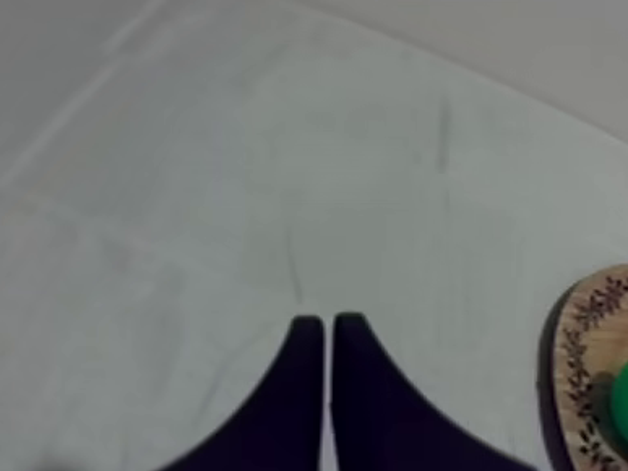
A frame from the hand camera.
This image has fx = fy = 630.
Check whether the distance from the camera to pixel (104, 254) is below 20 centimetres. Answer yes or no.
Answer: no
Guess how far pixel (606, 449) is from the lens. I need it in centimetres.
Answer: 32.9 centimetres
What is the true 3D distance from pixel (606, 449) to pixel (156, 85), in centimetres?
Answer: 42.2 centimetres
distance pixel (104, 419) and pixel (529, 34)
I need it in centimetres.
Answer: 54.9 centimetres
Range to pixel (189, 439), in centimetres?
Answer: 29.3 centimetres
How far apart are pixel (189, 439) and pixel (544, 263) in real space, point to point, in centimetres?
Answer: 29.5 centimetres
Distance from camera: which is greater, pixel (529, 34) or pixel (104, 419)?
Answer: pixel (529, 34)
